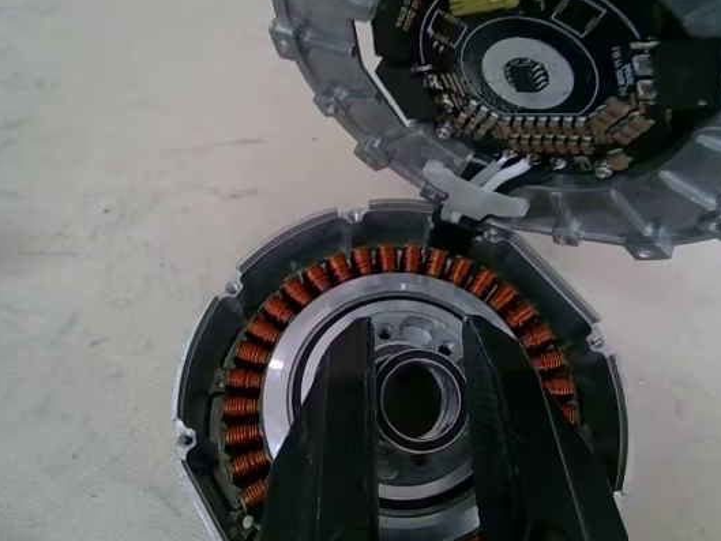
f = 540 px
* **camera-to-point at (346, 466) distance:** 0.066 m
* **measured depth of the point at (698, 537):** 0.119 m
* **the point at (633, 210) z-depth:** 0.099 m
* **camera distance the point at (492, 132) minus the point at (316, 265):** -0.025 m
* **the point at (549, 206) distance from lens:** 0.110 m
